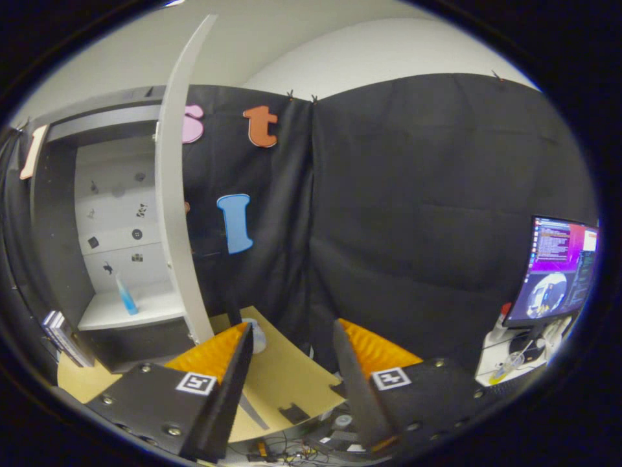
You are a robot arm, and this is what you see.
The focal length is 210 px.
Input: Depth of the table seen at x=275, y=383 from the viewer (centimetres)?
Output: 50.1
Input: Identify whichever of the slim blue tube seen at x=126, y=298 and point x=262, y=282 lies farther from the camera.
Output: point x=262, y=282
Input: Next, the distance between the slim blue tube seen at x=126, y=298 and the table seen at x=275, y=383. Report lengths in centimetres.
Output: 52.5
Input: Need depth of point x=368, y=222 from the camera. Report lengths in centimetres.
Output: 94.3
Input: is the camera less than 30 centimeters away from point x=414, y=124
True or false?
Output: False
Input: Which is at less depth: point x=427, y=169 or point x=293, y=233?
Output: point x=427, y=169
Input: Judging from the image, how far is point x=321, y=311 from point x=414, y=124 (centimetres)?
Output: 128.1
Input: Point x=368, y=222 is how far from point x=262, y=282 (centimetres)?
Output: 70.8
